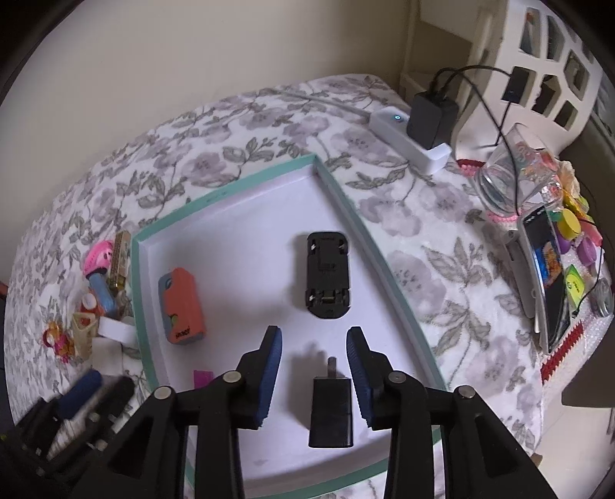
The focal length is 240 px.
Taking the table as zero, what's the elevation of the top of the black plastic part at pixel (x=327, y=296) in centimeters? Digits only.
3
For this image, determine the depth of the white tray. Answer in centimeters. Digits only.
23
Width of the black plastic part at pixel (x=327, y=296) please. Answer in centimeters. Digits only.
3
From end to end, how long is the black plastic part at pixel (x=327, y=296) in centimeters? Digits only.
7
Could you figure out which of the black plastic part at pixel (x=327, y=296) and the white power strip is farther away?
white power strip
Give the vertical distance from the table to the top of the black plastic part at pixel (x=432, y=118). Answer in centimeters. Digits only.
9
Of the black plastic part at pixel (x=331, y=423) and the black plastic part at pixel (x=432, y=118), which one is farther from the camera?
black plastic part at pixel (x=432, y=118)
